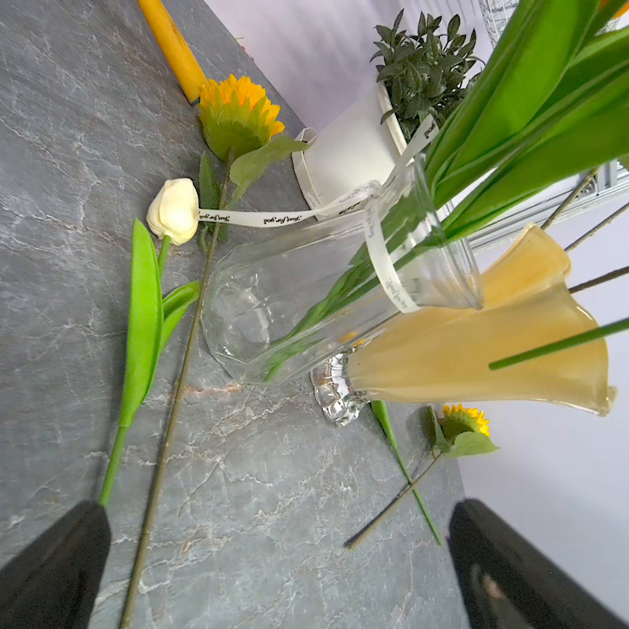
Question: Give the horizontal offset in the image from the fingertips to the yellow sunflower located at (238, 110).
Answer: Left by 30mm

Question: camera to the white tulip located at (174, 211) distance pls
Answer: 252mm

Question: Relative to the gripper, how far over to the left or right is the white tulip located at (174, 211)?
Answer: Left by 69mm

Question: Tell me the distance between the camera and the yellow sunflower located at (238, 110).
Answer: 322mm

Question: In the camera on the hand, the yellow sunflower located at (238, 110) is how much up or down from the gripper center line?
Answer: Up by 96mm

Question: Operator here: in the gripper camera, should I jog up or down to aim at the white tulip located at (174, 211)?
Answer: Up

